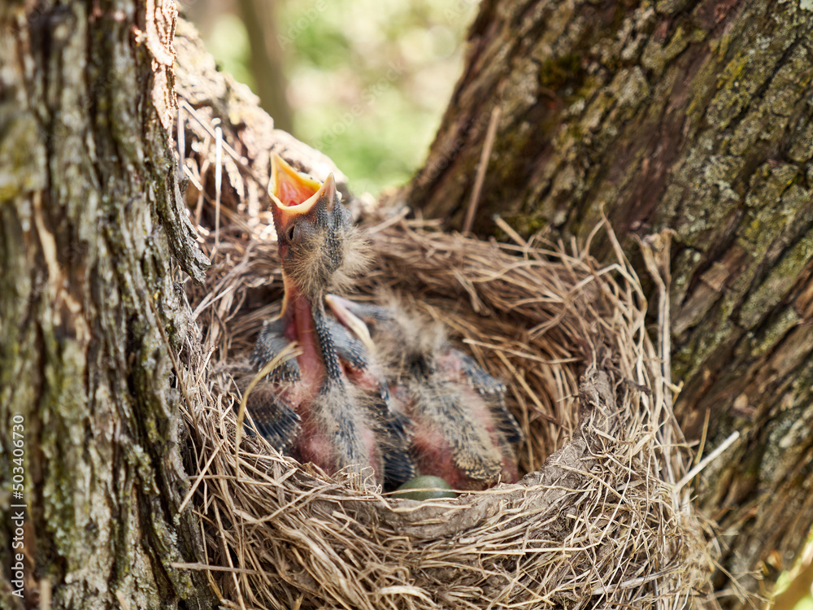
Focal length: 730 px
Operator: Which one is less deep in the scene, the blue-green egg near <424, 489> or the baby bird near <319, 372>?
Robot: the blue-green egg
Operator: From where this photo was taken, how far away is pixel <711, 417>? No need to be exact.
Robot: 285 mm
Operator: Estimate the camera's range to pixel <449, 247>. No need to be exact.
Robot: 312 mm
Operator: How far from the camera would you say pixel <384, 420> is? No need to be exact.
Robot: 267 mm
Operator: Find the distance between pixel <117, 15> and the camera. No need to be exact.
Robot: 164 mm
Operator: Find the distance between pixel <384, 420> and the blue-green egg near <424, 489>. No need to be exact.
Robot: 49 mm
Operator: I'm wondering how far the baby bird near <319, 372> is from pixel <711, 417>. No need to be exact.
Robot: 154 mm
